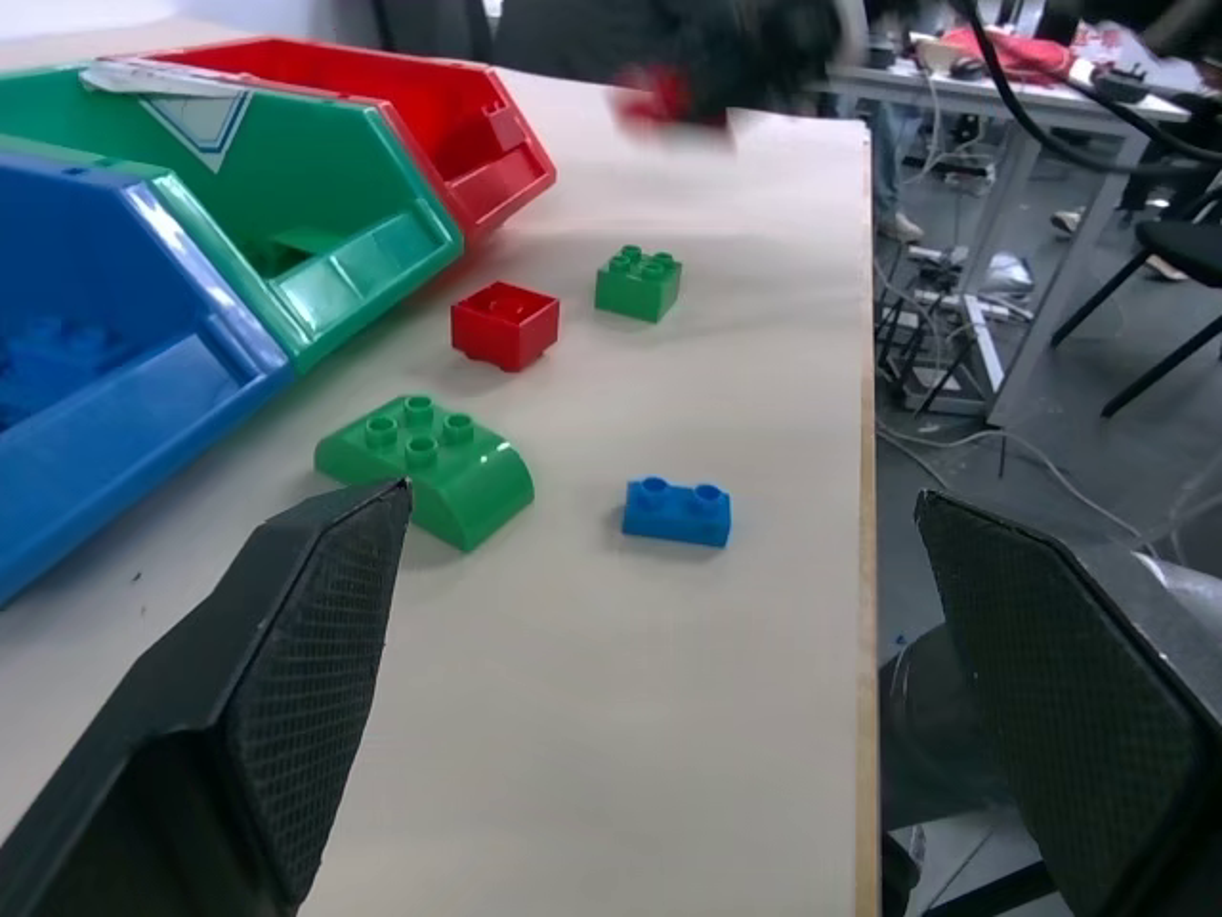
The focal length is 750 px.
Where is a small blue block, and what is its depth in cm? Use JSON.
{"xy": [663, 511], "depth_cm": 22.4}
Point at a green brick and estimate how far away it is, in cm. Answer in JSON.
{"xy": [638, 285], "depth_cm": 34.1}
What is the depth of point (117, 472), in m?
0.18
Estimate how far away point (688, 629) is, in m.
0.20
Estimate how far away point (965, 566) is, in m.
0.09
